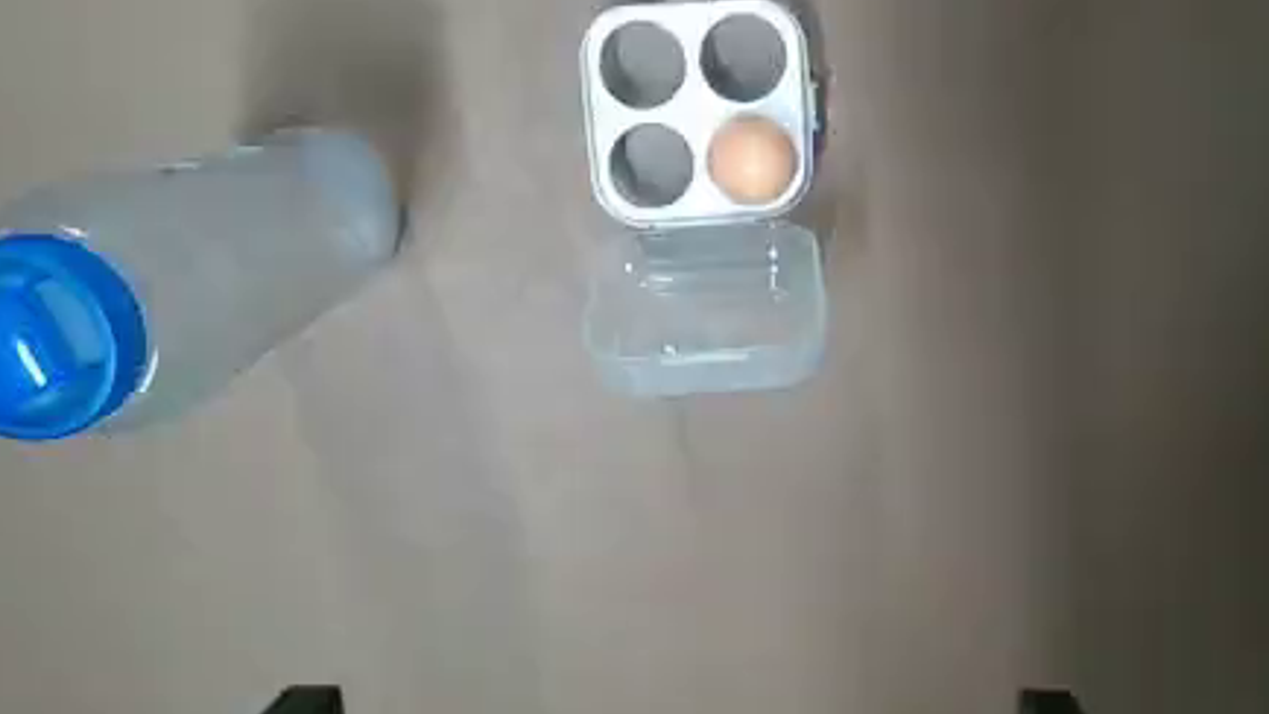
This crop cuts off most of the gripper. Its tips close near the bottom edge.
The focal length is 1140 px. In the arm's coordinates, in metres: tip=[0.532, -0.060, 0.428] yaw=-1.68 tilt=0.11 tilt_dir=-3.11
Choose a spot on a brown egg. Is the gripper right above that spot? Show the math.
Brown egg: at (752, 153)
Going straight down, the gripper lands at: (731, 250)
Offset right in the image ≈ 0.010 m
Offset up in the image ≈ 0.047 m
Image right, in the arm's axes = (cos(yaw), sin(yaw)) = (cos(-1.68), sin(-1.68)) = (-0.109, -0.994)
Image up, in the arm's axes = (-sin(yaw), cos(yaw)) = (0.994, -0.109)
Move = offset right × image right + offset up × image up = 0.010 × (-0.109, -0.994) + 0.047 × (0.994, -0.109) = (0.046, -0.015) m
Goal = tip + move = (0.532, -0.060) + (0.046, -0.015) = (0.578, -0.075) m
Length of the move = √(0.046² + (-0.015)²) = 0.048 m
Lined up (within 0.02 m)? 0.048 ≥ 0.02, so no
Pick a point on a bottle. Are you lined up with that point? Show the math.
Bottle: at (115, 294)
Going straight down, the gripper lands at: (731, 250)
Offset right in the image ≈ -0.186 m
Offset up in the image ≈ 0.019 m (measured parallel to the ground, though from here the point appears below the landing spot)
Image right, in the arm's axes = (cos(yaw), sin(yaw)) = (cos(-1.68), sin(-1.68)) = (-0.109, -0.994)
Image up, in the arm's axes = (-sin(yaw), cos(yaw)) = (0.994, -0.109)
Move = offset right × image right + offset up × image up = -0.186 × (-0.109, -0.994) + 0.019 × (0.994, -0.109) = (0.039, 0.183) m
Goal = tip + move = (0.532, -0.060) + (0.039, 0.183) = (0.571, 0.123) m
Length of the move = √(0.039² + 0.183²) = 0.187 m
Lined up (within 0.02 m)? 0.187 ≥ 0.02, so no
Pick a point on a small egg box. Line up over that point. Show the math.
Small egg box: at (688, 65)
Going straight down, the gripper lands at: (731, 250)
Offset right in the image ≈ -0.019 m
Offset up in the image ≈ 0.085 m
Image right, in the arm's axes = (cos(yaw), sin(yaw)) = (cos(-1.68), sin(-1.68)) = (-0.109, -0.994)
Image up, in the arm's axes = (-sin(yaw), cos(yaw)) = (0.994, -0.109)
Move = offset right × image right + offset up × image up = -0.019 × (-0.109, -0.994) + 0.085 × (0.994, -0.109) = (0.087, 0.010) m
Goal = tip + move = (0.532, -0.060) + (0.087, 0.010) = (0.619, -0.050) m
Length of the move = √(0.087² + 0.010²) = 0.088 m
Already lined up (within 0.02 m)? 0.088 ≥ 0.02, so no
